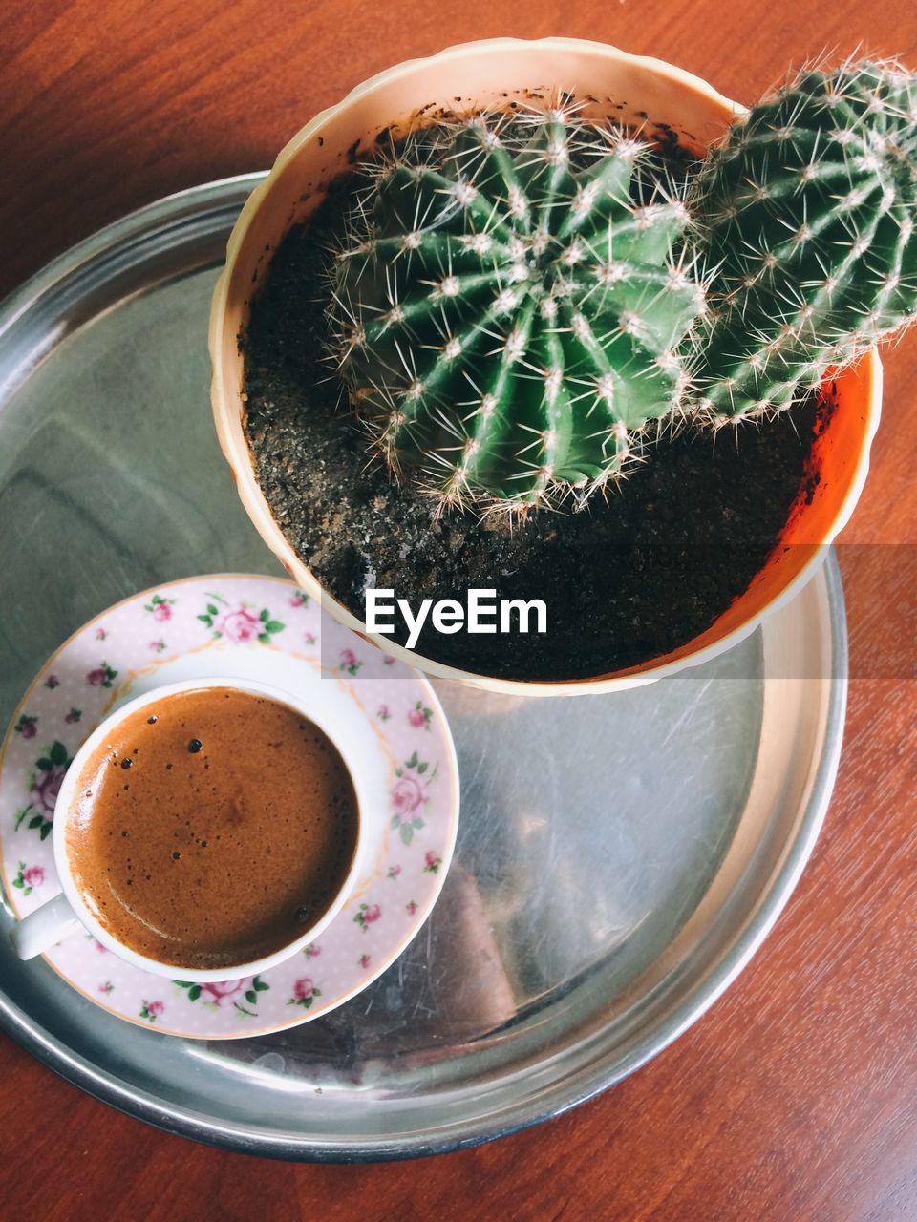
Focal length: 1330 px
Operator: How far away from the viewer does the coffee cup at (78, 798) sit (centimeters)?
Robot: Approximately 30.8 centimeters
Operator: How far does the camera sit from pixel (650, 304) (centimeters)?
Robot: Approximately 24.2 centimeters
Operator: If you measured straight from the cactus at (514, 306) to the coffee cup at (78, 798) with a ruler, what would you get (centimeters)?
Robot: Approximately 15.5 centimeters
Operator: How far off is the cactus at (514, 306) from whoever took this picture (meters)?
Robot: Approximately 0.238 meters
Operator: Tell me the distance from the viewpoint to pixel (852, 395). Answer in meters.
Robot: Approximately 0.283 meters
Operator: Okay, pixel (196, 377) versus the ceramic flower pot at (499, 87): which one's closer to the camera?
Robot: The ceramic flower pot at (499, 87)
